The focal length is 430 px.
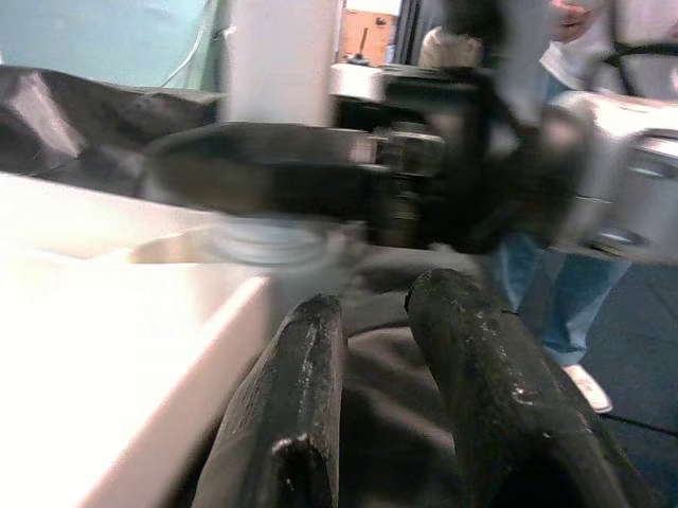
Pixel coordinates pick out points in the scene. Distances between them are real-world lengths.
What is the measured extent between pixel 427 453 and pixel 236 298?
0.066 metres

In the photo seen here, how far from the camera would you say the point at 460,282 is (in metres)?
0.087

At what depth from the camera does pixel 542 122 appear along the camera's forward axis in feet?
0.428

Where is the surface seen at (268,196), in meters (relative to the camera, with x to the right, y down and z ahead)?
(-0.020, -0.015, 0.114)

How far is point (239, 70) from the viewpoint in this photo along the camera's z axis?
0.121 meters

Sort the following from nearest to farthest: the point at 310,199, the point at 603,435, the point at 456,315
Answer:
the point at 603,435
the point at 456,315
the point at 310,199

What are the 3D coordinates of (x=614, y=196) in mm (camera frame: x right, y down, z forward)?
(83, -18, 132)

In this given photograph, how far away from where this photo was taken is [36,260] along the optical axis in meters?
0.136

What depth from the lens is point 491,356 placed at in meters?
0.065

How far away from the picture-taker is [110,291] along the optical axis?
0.128 meters

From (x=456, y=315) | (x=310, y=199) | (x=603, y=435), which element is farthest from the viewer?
(x=310, y=199)

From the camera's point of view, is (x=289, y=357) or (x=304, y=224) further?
(x=304, y=224)

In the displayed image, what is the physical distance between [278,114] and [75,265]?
0.260ft

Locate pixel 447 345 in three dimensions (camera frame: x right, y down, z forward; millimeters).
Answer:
(18, 16, 75)

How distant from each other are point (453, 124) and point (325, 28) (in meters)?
0.045

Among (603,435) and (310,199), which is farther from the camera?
(310,199)

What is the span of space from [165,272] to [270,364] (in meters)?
0.072

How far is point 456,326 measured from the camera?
7.5 centimetres

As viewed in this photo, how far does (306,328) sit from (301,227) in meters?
0.057

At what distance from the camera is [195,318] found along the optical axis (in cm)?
11.7

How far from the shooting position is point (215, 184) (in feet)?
0.378

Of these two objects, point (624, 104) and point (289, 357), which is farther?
point (624, 104)

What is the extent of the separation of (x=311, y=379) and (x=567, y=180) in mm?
108
